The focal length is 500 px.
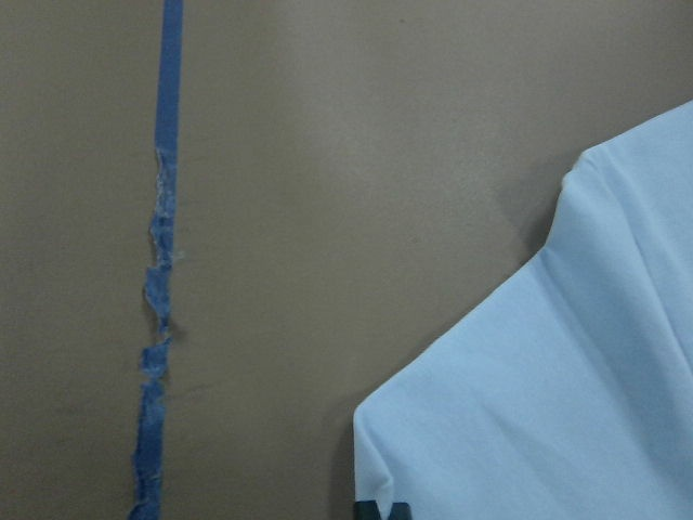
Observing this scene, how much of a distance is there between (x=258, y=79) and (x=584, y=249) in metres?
0.171

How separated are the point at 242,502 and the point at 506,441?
0.095 m

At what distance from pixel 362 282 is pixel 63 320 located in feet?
0.372

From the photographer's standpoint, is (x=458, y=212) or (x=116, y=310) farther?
(x=458, y=212)

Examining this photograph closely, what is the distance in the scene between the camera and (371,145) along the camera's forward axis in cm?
23.6

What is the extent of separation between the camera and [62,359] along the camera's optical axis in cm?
18.0

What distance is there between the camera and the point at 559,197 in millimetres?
225

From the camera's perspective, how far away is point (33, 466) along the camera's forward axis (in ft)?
0.538

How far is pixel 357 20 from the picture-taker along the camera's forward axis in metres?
0.273

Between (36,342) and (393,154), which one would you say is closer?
(36,342)

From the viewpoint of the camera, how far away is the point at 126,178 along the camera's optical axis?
21.5cm

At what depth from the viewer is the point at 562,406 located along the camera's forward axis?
0.624ft

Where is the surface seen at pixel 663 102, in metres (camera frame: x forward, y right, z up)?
(0.270, 0.170, 0.087)

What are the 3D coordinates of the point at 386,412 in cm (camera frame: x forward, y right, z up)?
(18.1, 1.4, -5.4)

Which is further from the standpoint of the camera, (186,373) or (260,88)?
(260,88)

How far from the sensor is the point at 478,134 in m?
0.247

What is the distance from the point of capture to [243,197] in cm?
21.7

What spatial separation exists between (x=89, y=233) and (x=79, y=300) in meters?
0.029

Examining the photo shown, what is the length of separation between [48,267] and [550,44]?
27.4 centimetres

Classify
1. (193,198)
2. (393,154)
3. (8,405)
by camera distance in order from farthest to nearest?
(393,154) → (193,198) → (8,405)

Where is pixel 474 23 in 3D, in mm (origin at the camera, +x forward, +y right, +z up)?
(282, 72, 135)

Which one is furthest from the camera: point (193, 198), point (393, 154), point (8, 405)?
point (393, 154)

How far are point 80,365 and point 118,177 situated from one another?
0.267ft
